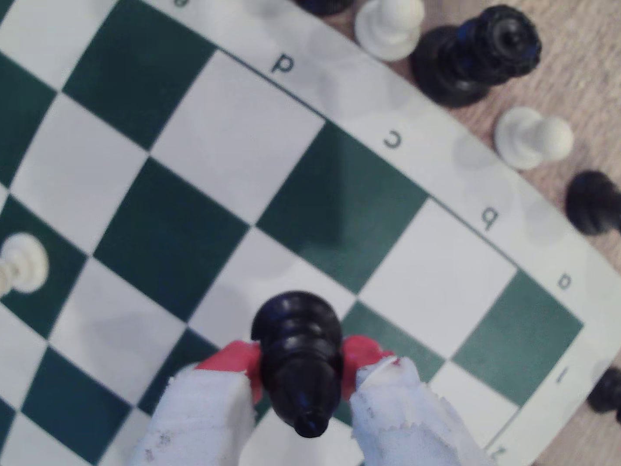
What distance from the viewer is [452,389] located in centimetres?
16.4

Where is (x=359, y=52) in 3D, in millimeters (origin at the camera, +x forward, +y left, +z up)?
(145, -14, 51)

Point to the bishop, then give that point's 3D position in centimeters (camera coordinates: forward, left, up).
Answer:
(298, 360), at (10.4, 0.2, -2.5)

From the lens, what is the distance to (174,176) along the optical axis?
5.97 inches

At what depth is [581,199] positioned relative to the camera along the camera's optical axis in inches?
5.77

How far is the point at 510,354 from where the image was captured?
0.533 feet

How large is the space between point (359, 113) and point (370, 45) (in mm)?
20

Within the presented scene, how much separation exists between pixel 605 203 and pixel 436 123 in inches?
2.24

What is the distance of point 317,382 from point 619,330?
12.7 cm

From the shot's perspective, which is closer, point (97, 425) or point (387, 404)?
point (387, 404)

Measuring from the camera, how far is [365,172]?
0.498 feet

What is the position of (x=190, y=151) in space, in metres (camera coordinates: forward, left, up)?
(0.150, 0.034, 0.023)

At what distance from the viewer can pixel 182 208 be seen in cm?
15.3

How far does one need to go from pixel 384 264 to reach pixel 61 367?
113 millimetres

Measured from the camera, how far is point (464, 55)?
11.3cm

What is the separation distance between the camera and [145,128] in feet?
0.488

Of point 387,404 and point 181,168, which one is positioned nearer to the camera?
point 387,404
